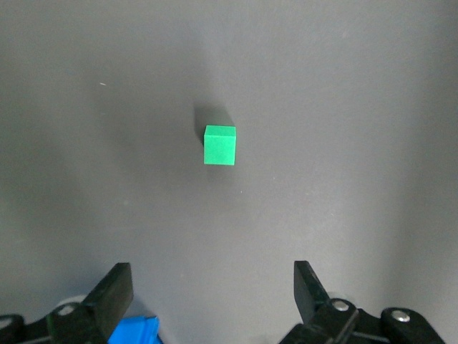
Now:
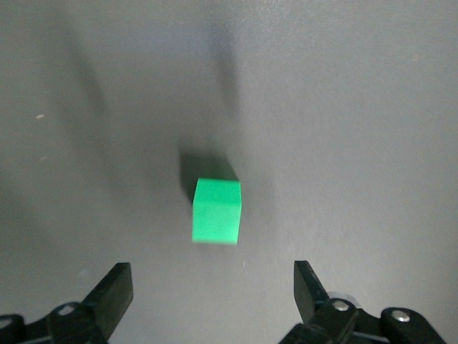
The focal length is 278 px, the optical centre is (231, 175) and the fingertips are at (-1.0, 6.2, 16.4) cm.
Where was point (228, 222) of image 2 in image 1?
[227, 150]
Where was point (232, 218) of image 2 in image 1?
[230, 147]
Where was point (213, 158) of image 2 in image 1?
[216, 109]
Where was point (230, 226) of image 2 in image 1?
[228, 153]
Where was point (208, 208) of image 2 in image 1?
[214, 140]
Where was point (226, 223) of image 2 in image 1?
[226, 150]
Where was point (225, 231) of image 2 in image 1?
[225, 156]
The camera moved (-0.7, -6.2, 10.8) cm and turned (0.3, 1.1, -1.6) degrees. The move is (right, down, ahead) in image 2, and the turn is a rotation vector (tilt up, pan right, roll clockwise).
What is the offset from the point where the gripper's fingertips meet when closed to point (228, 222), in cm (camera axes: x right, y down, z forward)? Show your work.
Match in image 1: (227, 150)
Lens distortion: small
Corrected for the turn = (227, 150) rotated by (-0.3, -1.1, 1.6) degrees = (222, 151)
Shift in y = 151 - 222 = -71 px
Pixels from centre = 151 - 175 = -24 px
Depth = (focal length · move down - pixels from centre · move ahead) / shift = (278 · (-6.2) - (-24) · 10.8) / (-71) = (-1723.6 - (-259.2)) / (-71) = -1464.4 / (-71) = 20.6 cm
Right of the camera = (x - centre x) · depth / focal length = (228 - 231) · 20.6 / 278 = -0.2 cm
Down from the camera = (y - centre y) · depth / focal length = (222 - 175) · 20.6 / 278 = 3.5 cm
From the fingertips = (right, down, depth) - fingertips = (-0.2, 3.5, 20.6) - (-1.0, 6.2, 16.4) = (0.8, -2.7, 4.2) cm
If I closed now, would that point be between the fingertips? no
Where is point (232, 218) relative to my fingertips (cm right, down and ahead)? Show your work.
Match in image 1: (230, 147)
Lens distortion: small
Corrected for the turn = (230, 147) rotated by (-0.3, -1.1, 1.6) degrees = (225, 148)
Shift in y = 148 - 218 = -70 px
Pixels from centre = 148 - 175 = -27 px
Depth = (focal length · move down - pixels from centre · move ahead) / shift = (278 · (-6.2) - (-27) · 10.8) / (-70) = (-1723.6 - (-291.6)) / (-70) = -1432 / (-70) = 20.5 cm
Right of the camera = (x - centre x) · depth / focal length = (232 - 231) · 20.5 / 278 = 0.1 cm
Down from the camera = (y - centre y) · depth / focal length = (218 - 175) · 20.5 / 278 = 3.2 cm
From the fingertips = (right, down, depth) - fingertips = (0.1, 3.2, 20.5) - (-1.0, 6.2, 16.4) = (1.1, -3.0, 4.1) cm
If I closed now, would that point be between the fingertips? no
